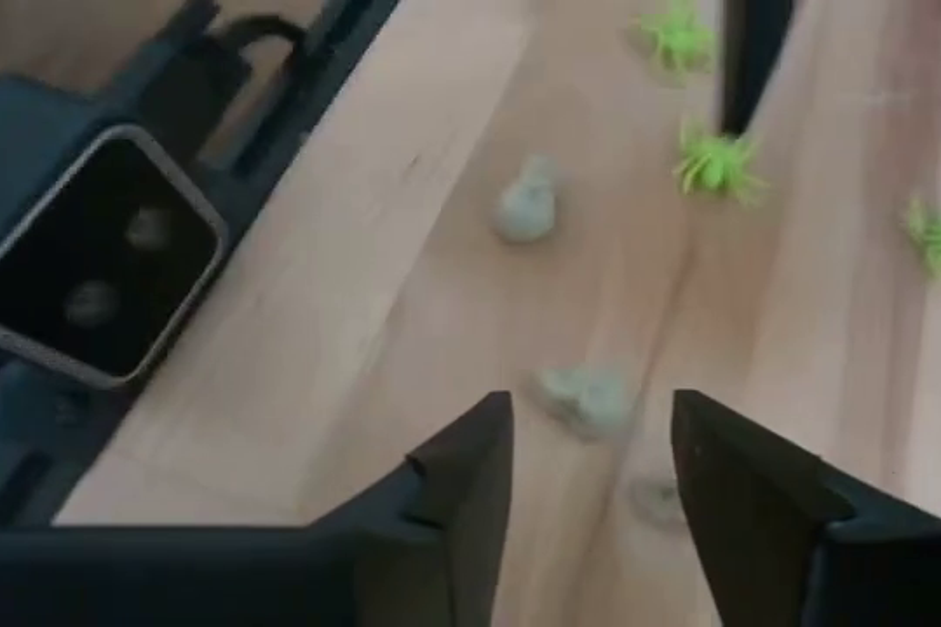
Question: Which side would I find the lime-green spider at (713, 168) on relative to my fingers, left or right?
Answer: Right

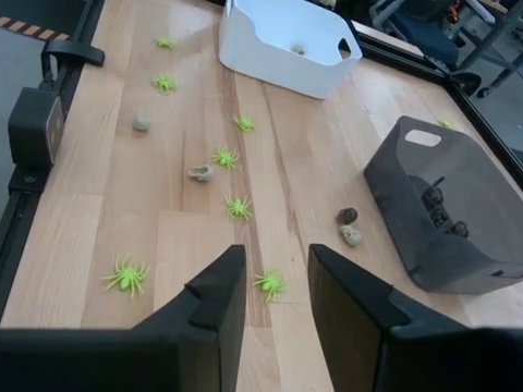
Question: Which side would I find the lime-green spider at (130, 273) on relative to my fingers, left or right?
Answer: Left

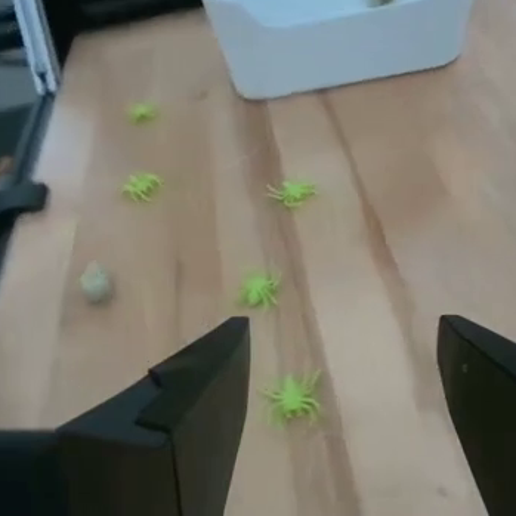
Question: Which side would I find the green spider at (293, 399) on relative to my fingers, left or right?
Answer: Left

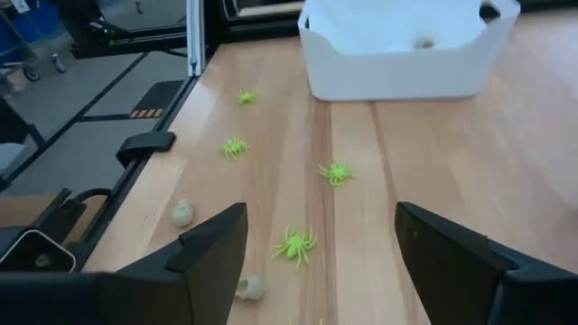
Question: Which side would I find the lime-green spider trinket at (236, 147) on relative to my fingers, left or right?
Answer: Left

